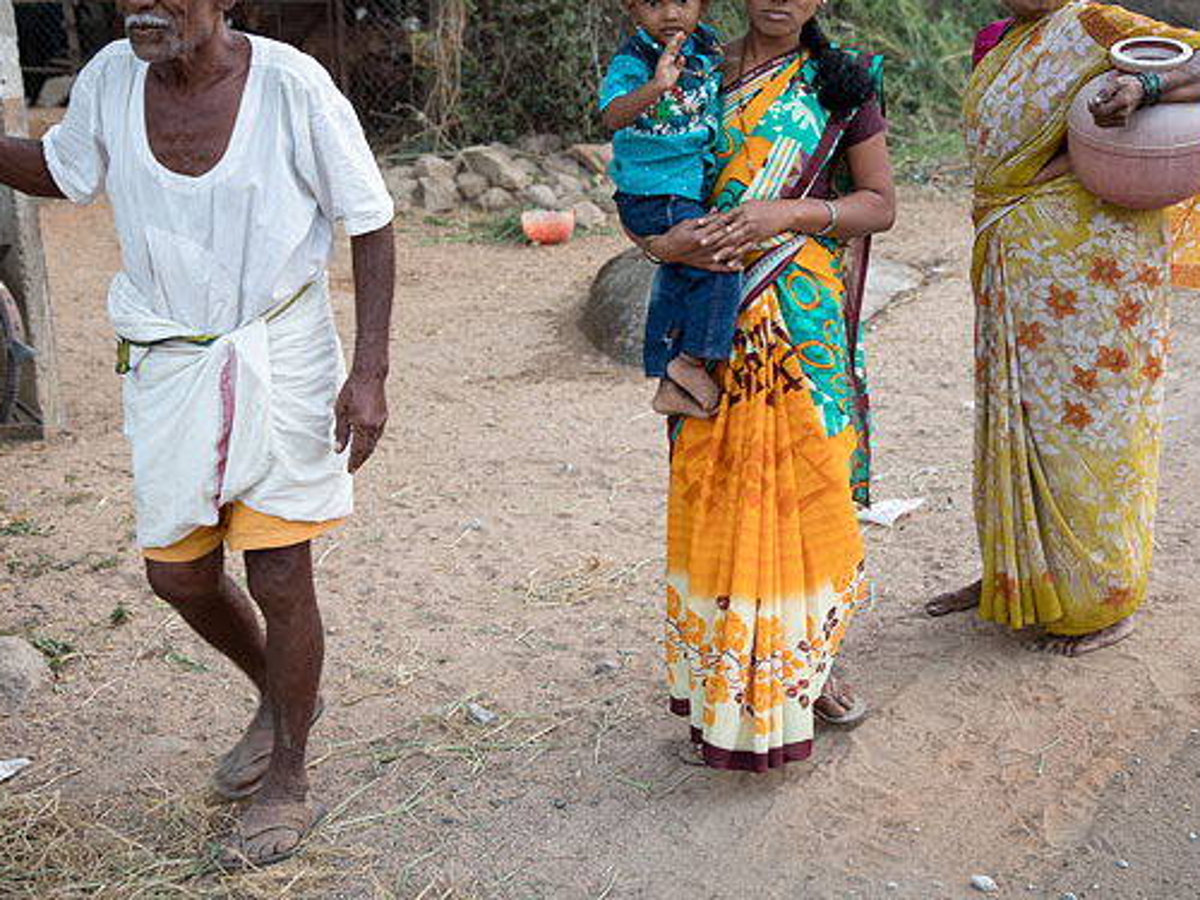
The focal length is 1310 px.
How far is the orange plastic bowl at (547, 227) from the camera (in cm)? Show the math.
Opposite edges: (520, 227), (575, 227)
Actual size ~ 35.4 cm
Size in pixels = 575 - 520 = 55 px
Distance = focal length * actual size / size in pixels = 1310 * 35.4 / 55 = 843.2 cm
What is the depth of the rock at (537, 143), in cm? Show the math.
Opposite edges: (516, 146), (563, 144)
Actual size ~ 36.6 cm
Size in pixels = sqrt((563 - 516)**2 + (146 - 144)**2) = 47 px
Distance = focal length * actual size / size in pixels = 1310 * 36.6 / 47 = 1020.1 cm
